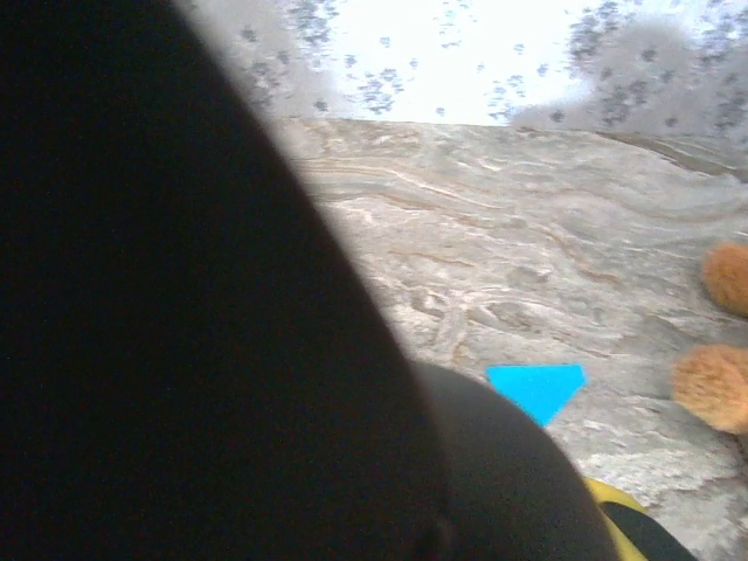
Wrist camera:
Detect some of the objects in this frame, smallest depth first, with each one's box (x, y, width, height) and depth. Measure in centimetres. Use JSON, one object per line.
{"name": "orange fuzzy pom-pom", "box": [671, 345, 77, 90], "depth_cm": 25.1}
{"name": "blue triangular piece", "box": [487, 365, 99, 62], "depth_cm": 29.4}

